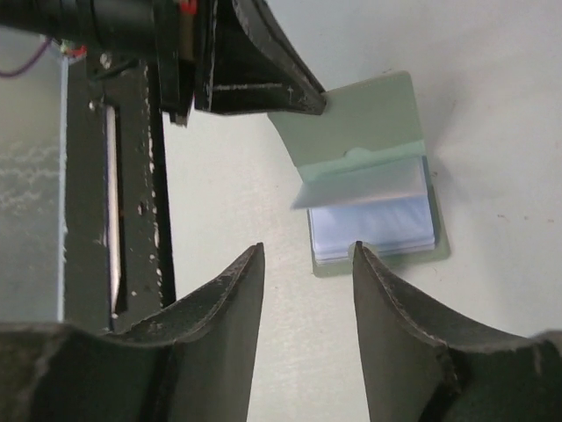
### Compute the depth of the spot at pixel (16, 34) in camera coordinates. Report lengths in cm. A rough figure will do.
Roughly 57 cm.

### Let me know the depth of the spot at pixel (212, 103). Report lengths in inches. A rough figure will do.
Looks like 10 in.

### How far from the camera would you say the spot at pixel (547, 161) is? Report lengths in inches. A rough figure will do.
Maybe 10 in.

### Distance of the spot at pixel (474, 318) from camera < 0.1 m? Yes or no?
No

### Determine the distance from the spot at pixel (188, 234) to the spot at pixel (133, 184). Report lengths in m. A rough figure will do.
The distance is about 0.09 m.

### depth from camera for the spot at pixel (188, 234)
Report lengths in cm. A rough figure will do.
Depth: 37 cm.

